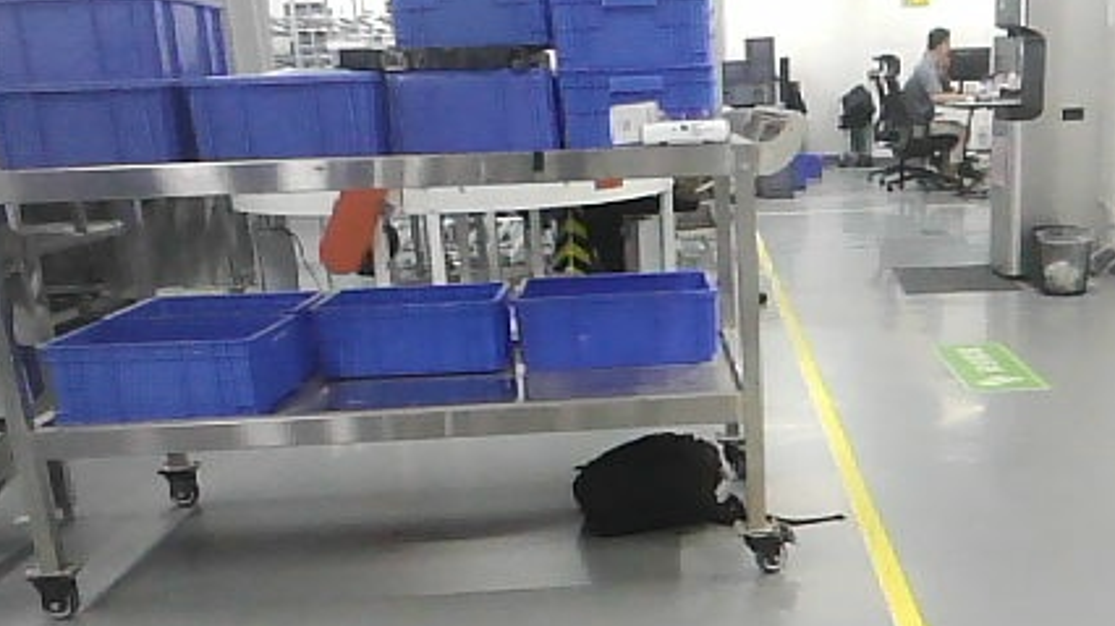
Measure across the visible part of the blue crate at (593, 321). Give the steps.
Actual span ≈ 42.1 cm
Opposite edges: (520, 325), (719, 316)
Span in the image = √((719 - 520)² + (325 - 316)²) = 199 px
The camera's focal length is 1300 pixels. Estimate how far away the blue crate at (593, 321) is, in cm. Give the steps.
Distance from the camera = focal length × actual span / span in the image = 1300 × 42.1 / 199 = 275.0 cm
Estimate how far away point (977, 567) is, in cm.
256.7
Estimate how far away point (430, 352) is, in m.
2.74
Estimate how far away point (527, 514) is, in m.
2.92
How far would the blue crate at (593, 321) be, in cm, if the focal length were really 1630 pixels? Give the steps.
Distance from the camera = focal length × actual span / span in the image = 1630 × 42.1 / 199 = 344.8 cm
